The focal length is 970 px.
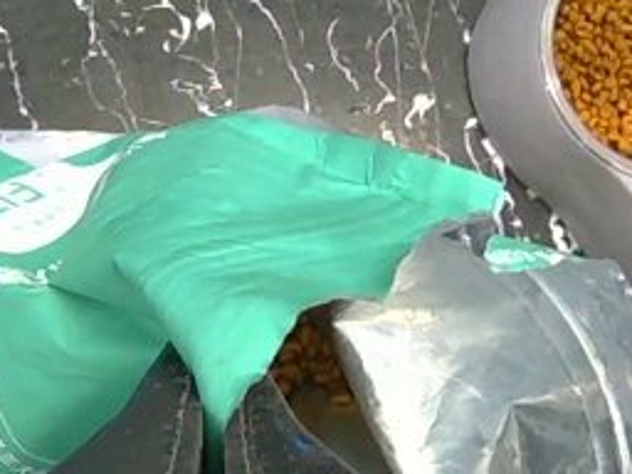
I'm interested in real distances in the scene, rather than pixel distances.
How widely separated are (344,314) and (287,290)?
22 mm

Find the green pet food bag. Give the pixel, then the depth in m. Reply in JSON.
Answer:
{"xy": [23, 287], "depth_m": 0.168}

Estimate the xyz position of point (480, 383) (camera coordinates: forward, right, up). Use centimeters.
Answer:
(18.5, 3.0, -2.8)

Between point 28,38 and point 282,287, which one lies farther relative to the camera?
point 28,38

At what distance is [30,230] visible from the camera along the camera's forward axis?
17.8 cm

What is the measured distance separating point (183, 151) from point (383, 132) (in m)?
0.348

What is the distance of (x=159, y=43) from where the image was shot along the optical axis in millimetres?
500

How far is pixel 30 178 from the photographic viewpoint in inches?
7.60

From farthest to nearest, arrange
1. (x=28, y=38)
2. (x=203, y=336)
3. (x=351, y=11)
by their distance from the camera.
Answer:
(x=351, y=11)
(x=28, y=38)
(x=203, y=336)

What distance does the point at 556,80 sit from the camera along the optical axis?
1.618ft

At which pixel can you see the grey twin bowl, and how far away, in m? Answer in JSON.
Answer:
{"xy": [504, 53], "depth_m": 0.516}

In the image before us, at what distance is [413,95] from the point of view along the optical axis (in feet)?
1.745

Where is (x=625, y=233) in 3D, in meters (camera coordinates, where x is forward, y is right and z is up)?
(0.514, 0.158, 0.002)

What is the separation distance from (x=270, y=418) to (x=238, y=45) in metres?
0.421

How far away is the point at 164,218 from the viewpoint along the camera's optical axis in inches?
6.46

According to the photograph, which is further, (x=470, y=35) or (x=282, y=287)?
(x=470, y=35)

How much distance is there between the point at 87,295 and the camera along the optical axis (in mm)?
165

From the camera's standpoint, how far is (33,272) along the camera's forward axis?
0.558ft

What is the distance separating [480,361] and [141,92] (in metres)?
0.346
